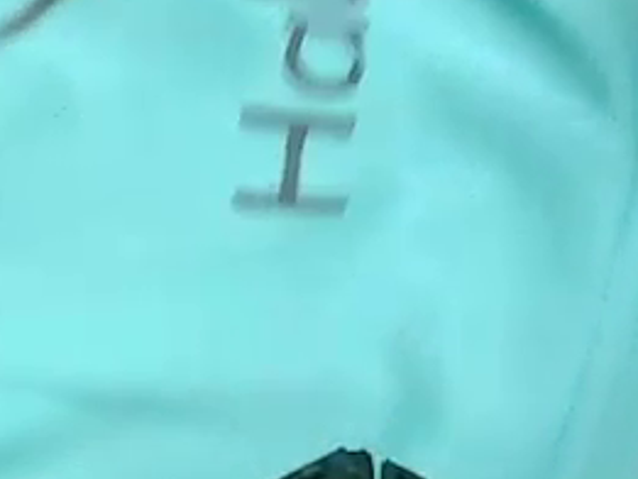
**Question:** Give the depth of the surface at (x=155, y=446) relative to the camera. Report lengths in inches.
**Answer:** About 8 inches.

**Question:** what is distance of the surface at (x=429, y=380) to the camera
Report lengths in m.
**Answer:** About 0.19 meters.

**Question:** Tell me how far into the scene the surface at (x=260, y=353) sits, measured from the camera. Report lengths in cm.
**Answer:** About 20 centimeters.

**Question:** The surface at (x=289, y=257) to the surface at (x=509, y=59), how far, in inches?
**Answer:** About 2 inches.

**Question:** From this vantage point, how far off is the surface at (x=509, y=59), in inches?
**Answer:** About 7 inches.

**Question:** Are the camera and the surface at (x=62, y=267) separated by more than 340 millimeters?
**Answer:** No.

